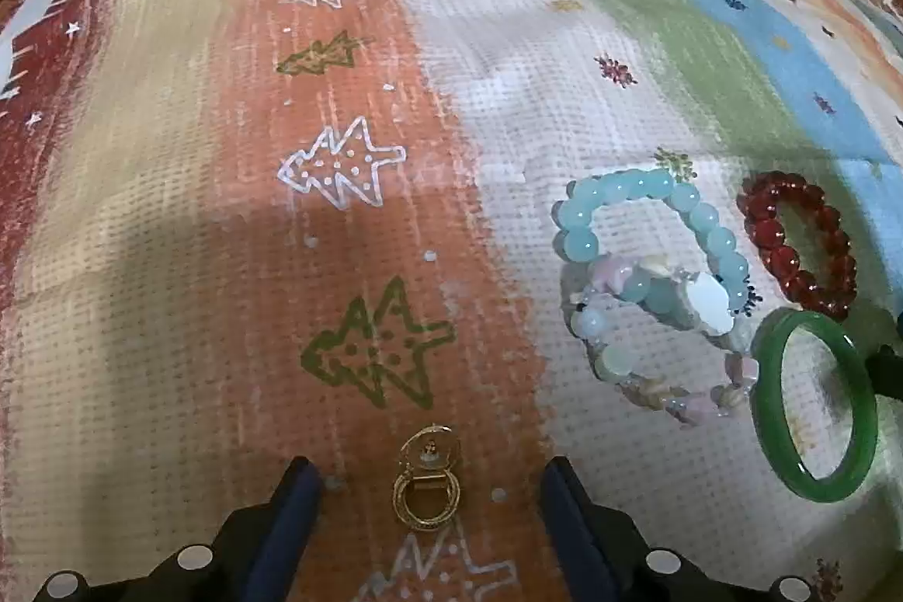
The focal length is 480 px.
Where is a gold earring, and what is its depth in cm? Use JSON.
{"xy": [427, 485], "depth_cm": 12.1}
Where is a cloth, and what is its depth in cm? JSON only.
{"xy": [173, 274], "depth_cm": 13.8}
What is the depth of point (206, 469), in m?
0.118
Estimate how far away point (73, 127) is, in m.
0.163
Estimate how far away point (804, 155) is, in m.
0.183
